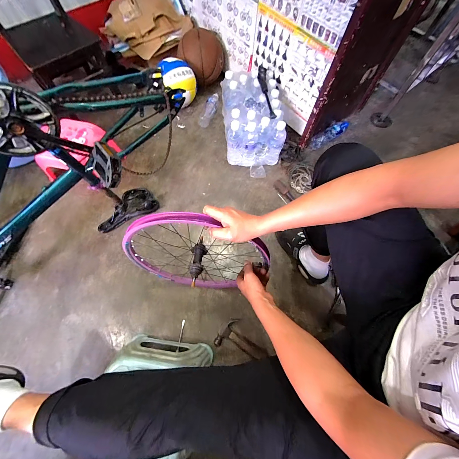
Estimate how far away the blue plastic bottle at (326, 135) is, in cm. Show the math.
Edge pixels: (309, 148), (348, 121)
Actual size: about 23.4 cm
Size in pixels = sqrt((348 - 309)^2 + (148 - 121)^2) = 47 px
Focal length: about 220 px
Depth = focal length * actual size / size in pixels = 220 * 23.4 / 47 = 109.5 cm
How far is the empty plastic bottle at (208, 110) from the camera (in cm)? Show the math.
Edge pixels: (217, 93), (202, 127)
Actual size: about 19.2 cm
Size in pixels = sqrt((217 - 202)^2 + (127 - 93)^2) = 37 px
Depth = focal length * actual size / size in pixels = 220 * 19.2 / 37 = 114.2 cm
